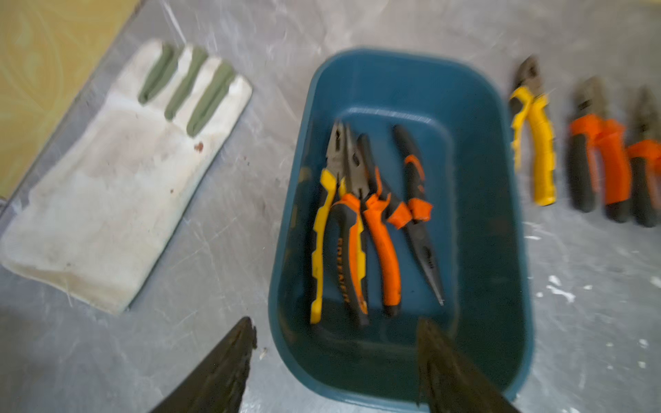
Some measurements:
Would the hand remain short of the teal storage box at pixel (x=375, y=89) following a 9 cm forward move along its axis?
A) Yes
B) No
A
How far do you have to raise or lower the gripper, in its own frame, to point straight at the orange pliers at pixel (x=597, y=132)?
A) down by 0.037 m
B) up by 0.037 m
B
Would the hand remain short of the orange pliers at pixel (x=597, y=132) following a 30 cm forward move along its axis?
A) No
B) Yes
A
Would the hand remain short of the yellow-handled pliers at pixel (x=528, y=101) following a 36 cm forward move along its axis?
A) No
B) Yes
A
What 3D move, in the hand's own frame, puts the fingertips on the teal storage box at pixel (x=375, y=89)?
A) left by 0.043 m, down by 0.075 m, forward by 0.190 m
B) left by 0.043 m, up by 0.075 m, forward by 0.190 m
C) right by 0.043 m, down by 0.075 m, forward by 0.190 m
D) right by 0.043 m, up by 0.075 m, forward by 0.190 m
D
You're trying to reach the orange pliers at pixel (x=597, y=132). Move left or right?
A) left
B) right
B
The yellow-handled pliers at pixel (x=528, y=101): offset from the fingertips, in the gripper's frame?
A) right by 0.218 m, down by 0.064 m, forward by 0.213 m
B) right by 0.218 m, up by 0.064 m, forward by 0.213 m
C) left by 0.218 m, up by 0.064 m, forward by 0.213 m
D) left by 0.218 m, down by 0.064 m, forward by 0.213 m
B
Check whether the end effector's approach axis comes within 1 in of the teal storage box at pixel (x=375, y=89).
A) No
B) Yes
A
